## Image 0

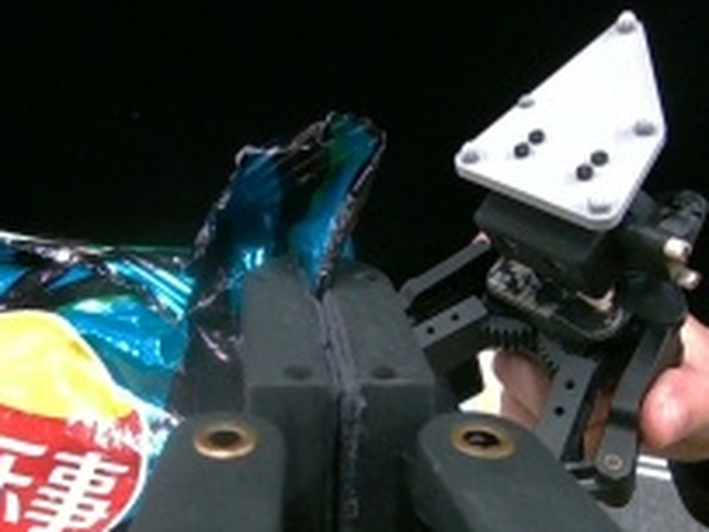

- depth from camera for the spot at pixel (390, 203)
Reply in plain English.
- Maybe 1.268 m.
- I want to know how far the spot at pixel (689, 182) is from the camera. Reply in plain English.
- The spot at pixel (689, 182) sits about 1.240 m away.
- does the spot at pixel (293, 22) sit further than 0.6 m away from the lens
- Yes
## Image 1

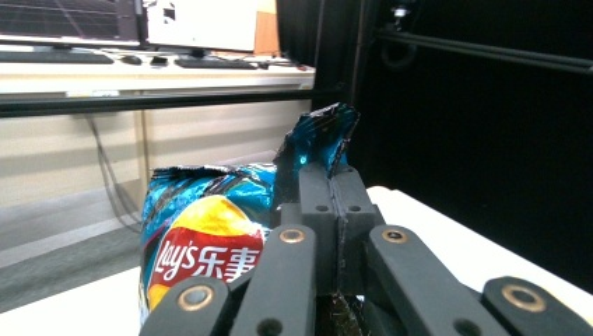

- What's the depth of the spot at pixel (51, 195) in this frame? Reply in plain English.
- Somewhere near 1.225 m.
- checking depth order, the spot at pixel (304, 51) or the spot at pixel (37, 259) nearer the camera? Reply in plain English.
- That would be the spot at pixel (37, 259).
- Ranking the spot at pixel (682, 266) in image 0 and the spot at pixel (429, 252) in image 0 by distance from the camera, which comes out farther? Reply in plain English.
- Farther: the spot at pixel (429, 252) in image 0
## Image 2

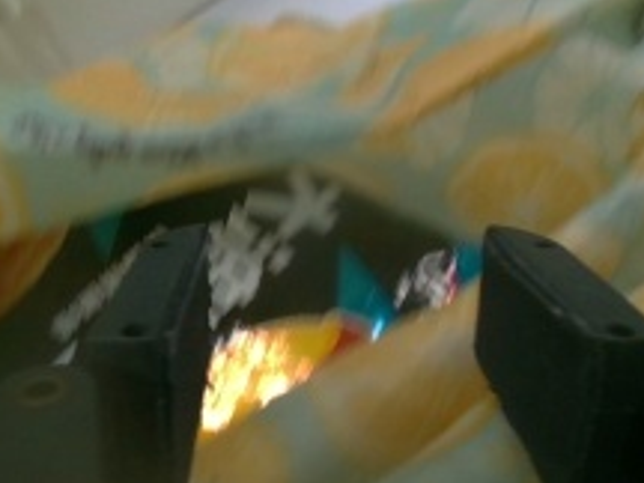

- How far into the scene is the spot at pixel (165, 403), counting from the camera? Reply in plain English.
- The camera is 0.072 m from the spot at pixel (165, 403).
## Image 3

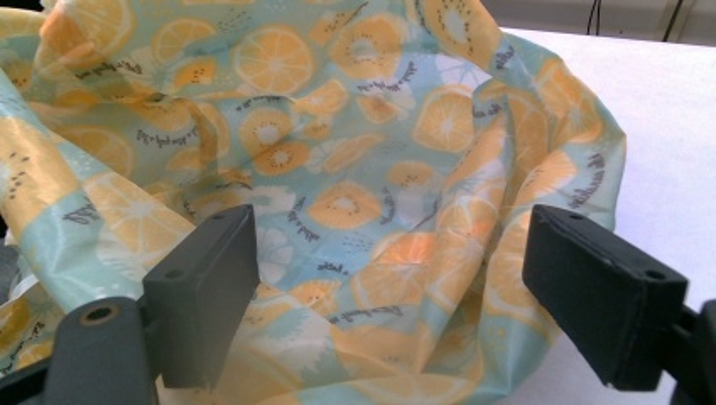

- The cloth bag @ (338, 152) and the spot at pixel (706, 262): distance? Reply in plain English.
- Close to 0.196 m.
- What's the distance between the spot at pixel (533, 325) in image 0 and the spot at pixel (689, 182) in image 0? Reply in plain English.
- They're about 1.070 m apart.
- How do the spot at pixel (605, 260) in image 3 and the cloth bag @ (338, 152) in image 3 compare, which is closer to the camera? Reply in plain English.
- The spot at pixel (605, 260) in image 3, by the look of it.
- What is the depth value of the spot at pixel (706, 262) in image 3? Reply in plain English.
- I'd estimate 0.176 m.
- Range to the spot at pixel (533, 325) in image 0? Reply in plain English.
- It's roughly 0.276 m from the lens.
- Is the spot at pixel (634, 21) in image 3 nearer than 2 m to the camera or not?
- Yes
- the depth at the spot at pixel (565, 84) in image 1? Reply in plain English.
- The spot at pixel (565, 84) in image 1 sits about 1.049 m away.
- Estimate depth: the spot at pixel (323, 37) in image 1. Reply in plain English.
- Somewhere near 1.362 m.
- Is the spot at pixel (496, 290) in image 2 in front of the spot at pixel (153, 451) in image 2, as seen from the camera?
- No
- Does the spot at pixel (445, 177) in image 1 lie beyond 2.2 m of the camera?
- No
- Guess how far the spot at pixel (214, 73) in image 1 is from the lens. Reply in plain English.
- It's 1.483 m away.
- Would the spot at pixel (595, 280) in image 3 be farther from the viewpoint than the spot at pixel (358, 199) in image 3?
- No
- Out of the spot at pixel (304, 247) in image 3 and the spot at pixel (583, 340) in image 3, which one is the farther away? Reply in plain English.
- That's the spot at pixel (304, 247) in image 3.
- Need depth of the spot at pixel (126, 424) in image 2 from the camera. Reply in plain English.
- 0.072 m from the camera.
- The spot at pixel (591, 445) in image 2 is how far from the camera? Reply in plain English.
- That's 0.074 m.
